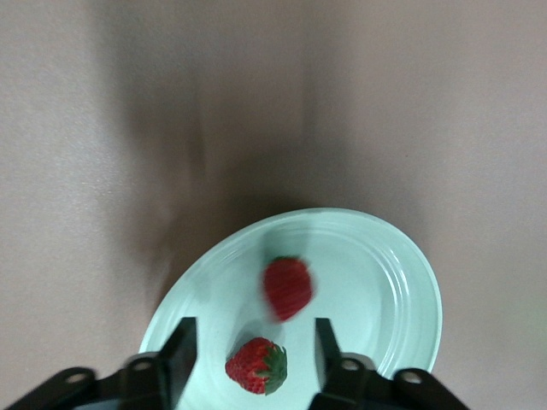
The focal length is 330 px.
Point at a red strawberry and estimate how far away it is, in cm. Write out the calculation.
Position in the image: (257, 366)
Endpoints: (241, 385), (280, 347)
Apparent span = sqrt((280 - 241)^2 + (385 - 347)^2) = 54 px
Actual span: about 3.1 cm
Depth = focal length * actual span / apparent span = 330 * 3.1 / 54 = 18.9 cm
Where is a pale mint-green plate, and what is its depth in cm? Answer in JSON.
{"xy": [377, 289], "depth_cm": 22.8}
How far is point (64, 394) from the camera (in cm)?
9.7
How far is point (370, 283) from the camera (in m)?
0.225
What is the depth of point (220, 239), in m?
0.194
